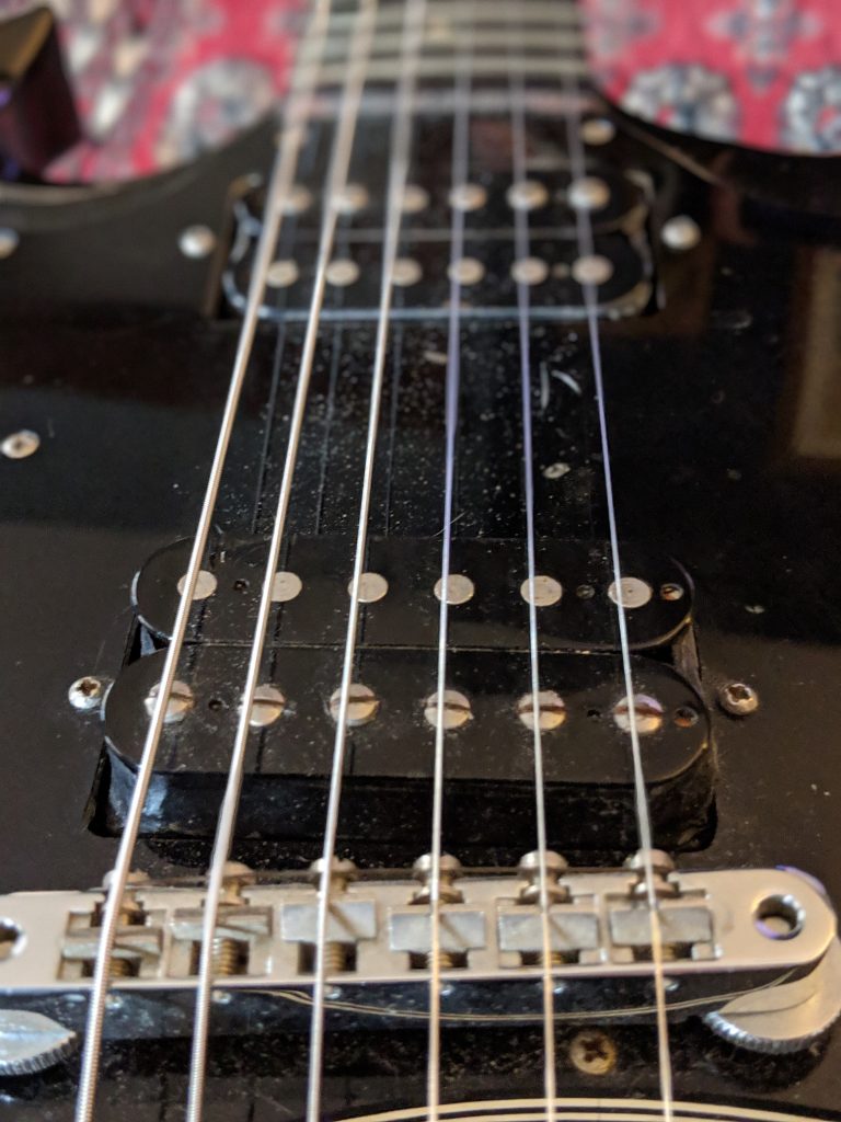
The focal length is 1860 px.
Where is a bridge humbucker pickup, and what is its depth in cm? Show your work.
Location: (407, 748)
Endpoints: (106, 744), (712, 753)
Apparent size = √((712 − 106)² + (753 − 744)²) = 606 px
Real size ≈ 7.2 cm
Depth = focal length × real size / apparent size = 1860 × 7.2 / 606 = 22.1 cm
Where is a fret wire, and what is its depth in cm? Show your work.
Location: (479, 70)
Endpoints: (324, 72), (585, 65)
Apparent size = √((585 − 324)² + (72 − 65)²) = 261 px
Real size ≈ 4.7 cm
Depth = focal length × real size / apparent size = 1860 × 4.7 / 261 = 33.5 cm
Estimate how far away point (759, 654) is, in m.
0.237
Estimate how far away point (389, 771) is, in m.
0.219
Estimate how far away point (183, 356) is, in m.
0.283
